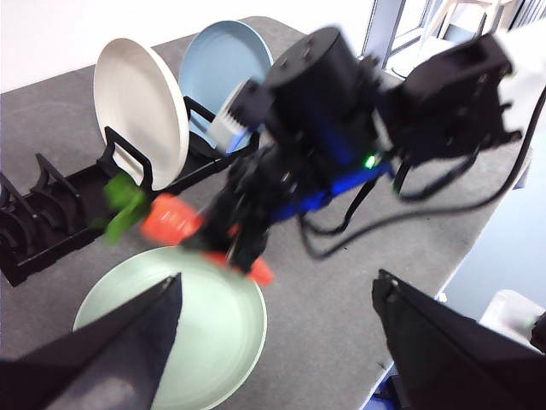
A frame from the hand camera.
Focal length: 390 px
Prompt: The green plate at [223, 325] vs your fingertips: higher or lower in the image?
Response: lower

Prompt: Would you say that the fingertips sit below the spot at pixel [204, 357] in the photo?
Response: no

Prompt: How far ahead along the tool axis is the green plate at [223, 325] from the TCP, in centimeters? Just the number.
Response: 25.4

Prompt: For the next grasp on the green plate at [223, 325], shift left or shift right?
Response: left

